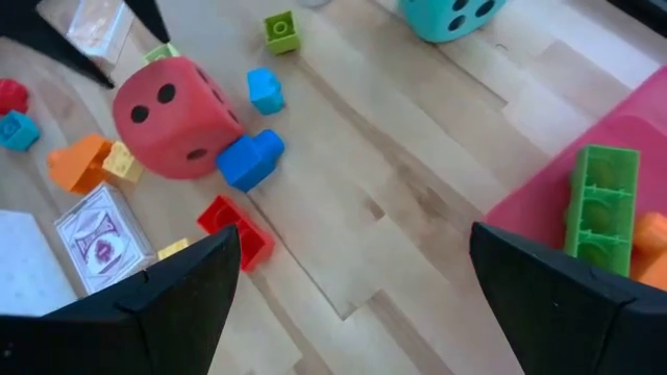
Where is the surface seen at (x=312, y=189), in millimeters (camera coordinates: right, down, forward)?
(-18, 3, 315)

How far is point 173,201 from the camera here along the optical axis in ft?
1.12

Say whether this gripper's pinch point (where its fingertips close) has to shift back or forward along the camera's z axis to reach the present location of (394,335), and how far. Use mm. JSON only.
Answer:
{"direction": "forward", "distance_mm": 163}

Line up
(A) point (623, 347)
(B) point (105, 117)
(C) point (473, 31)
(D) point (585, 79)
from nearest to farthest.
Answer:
(A) point (623, 347), (D) point (585, 79), (C) point (473, 31), (B) point (105, 117)

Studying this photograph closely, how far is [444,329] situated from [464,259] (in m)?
0.06

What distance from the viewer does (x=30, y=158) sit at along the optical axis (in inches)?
15.49

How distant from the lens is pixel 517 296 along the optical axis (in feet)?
0.28

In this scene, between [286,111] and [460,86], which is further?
[286,111]

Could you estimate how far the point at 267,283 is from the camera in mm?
303

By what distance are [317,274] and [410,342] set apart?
93 millimetres

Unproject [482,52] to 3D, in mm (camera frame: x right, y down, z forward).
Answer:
(138, -123, 311)

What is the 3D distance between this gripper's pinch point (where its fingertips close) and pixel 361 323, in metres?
0.20

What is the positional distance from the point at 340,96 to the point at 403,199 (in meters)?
0.12

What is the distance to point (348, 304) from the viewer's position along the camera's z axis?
285 millimetres

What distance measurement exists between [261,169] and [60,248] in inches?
9.46

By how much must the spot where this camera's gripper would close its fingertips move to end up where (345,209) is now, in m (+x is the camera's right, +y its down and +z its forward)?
(0.002, 0.003, 0.195)

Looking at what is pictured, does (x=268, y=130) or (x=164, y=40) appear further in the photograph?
(x=268, y=130)

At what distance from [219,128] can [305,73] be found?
0.11m

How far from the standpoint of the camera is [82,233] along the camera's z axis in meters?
0.33

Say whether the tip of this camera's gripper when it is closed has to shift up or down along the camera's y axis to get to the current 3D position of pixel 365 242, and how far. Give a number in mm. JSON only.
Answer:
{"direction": "down", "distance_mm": 30}

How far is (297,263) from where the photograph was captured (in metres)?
0.30

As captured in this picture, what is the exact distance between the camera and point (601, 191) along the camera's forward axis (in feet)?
0.74

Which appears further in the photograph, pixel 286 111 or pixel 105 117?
pixel 105 117

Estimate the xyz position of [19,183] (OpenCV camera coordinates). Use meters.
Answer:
(-0.361, -0.002, 0.388)

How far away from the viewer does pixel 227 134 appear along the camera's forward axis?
0.30 meters

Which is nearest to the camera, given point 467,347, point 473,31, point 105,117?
point 467,347

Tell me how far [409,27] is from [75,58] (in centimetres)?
27.7
